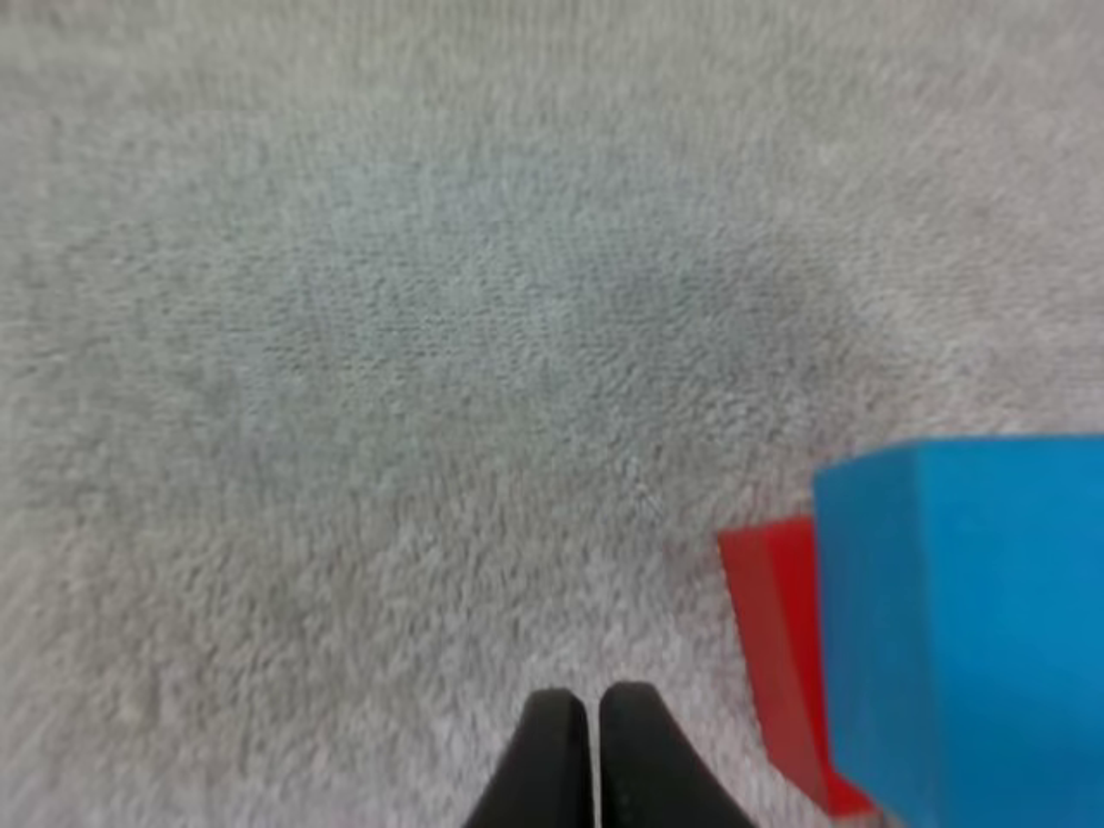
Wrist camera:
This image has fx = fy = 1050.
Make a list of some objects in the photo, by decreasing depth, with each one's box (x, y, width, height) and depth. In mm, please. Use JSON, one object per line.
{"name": "red block", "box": [719, 518, 156, 298], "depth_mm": 157}
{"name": "blue block", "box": [814, 436, 290, 392], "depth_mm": 111}

